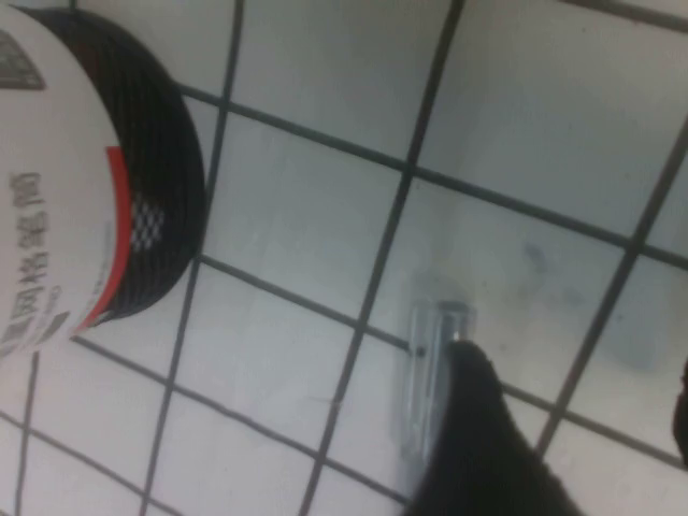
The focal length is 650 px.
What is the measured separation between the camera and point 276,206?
161 mm

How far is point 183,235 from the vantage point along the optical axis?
163 mm

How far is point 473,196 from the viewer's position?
0.141 metres

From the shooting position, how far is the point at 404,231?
0.150 metres

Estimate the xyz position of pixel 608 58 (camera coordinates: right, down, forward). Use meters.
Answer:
(0.052, -0.039, 0.125)

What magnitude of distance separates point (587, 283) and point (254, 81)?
0.290 feet

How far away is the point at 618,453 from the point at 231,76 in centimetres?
12.3

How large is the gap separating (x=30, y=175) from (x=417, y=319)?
87 mm

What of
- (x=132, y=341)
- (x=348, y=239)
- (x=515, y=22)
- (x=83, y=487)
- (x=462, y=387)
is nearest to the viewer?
(x=462, y=387)

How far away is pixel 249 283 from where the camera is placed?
0.169m

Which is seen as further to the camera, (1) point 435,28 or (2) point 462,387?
(1) point 435,28

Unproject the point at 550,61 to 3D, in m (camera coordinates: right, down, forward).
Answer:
(0.042, -0.040, 0.129)

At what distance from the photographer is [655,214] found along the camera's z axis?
0.128 m

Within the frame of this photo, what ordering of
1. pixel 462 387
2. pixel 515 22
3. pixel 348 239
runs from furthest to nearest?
pixel 348 239 > pixel 515 22 > pixel 462 387

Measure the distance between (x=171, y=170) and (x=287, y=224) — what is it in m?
0.030

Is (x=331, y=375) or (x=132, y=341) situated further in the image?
(x=132, y=341)

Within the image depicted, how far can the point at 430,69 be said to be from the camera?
0.454ft

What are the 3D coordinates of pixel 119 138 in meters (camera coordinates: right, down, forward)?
(-0.046, -0.027, 0.141)

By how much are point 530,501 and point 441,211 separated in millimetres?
87

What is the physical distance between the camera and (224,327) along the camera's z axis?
0.176m

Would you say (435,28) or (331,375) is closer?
(435,28)

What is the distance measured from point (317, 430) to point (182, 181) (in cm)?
7.3

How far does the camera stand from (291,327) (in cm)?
16.8
